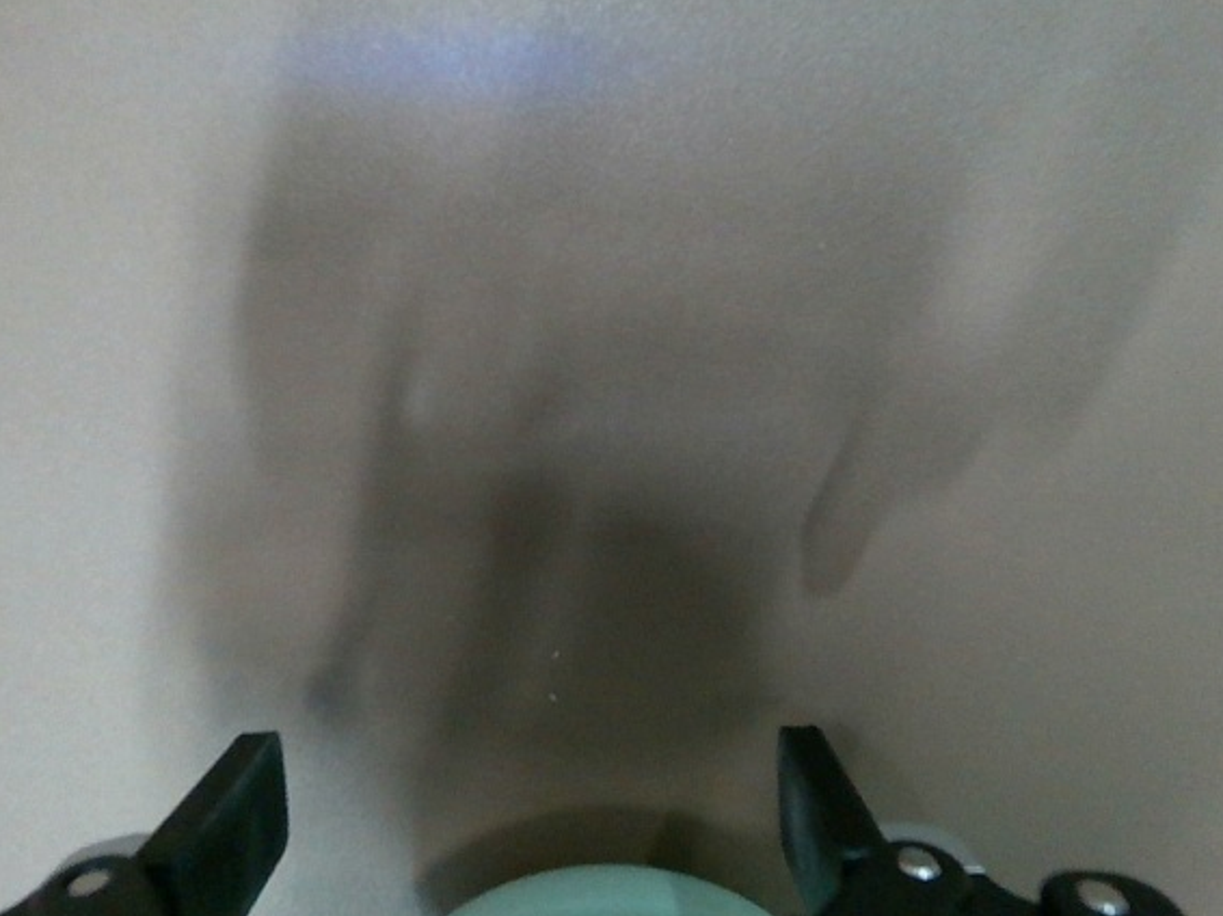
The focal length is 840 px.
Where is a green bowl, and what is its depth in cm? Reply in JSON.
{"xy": [601, 906], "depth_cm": 18.3}
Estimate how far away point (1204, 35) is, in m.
0.132
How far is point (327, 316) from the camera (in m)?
0.151
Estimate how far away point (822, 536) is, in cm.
17.0
